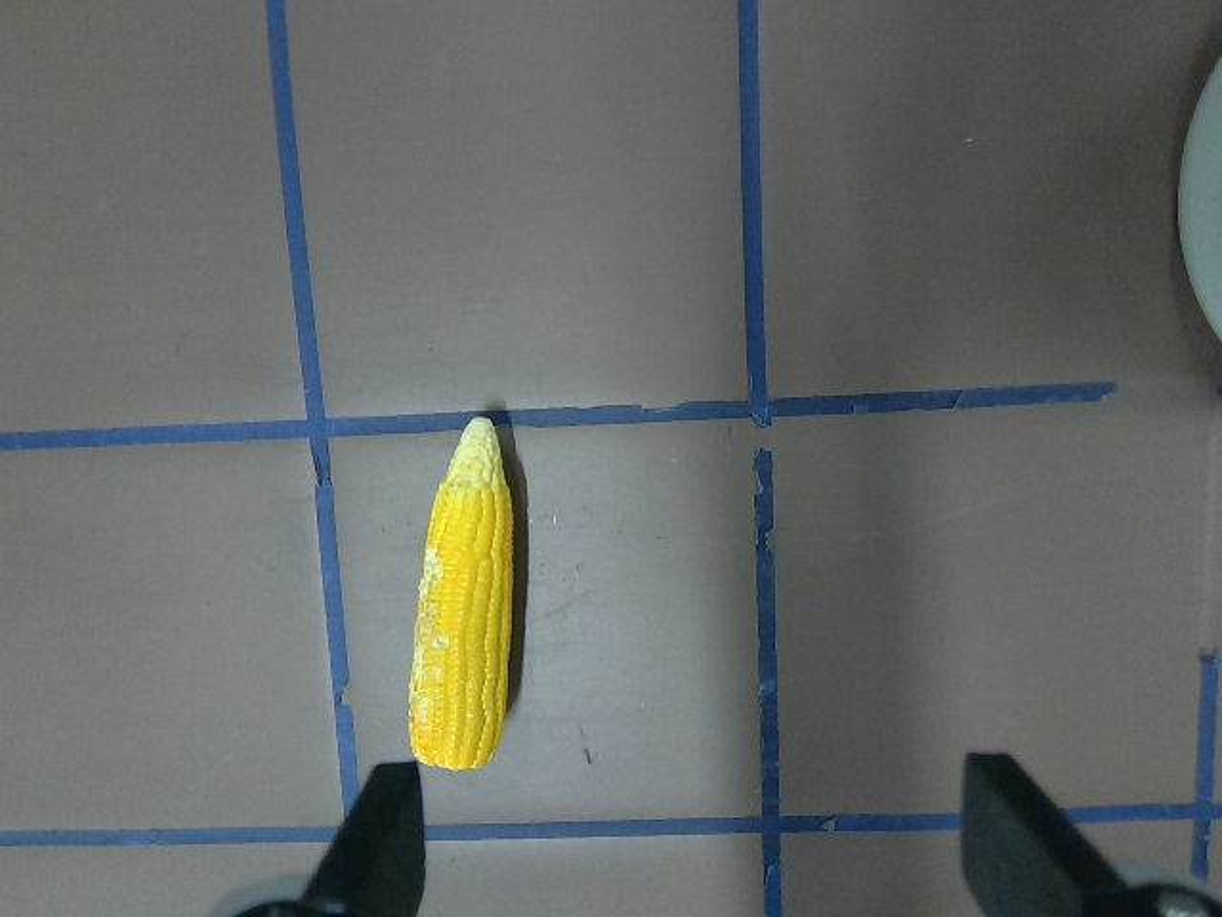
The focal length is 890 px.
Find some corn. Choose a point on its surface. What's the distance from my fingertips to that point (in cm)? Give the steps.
Where the fingertips would meet: at (684, 779), depth ≈ 16.0 cm
Corn: at (461, 658), depth ≈ 44.6 cm
Ahead = object depth − fingertip depth = 44.6 − 16.0 = 28.6 cm
Right of the fingertips ≈ -9.0 cm
Down from the fingertips ≈ 4.1 cm
Total distance = √(ahead² + right² + down²) = √(28.6² + (-9.0)² + 4.1²) = 30.3 cm
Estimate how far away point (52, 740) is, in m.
0.514
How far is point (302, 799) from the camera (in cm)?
51.3
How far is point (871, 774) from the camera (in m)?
0.497
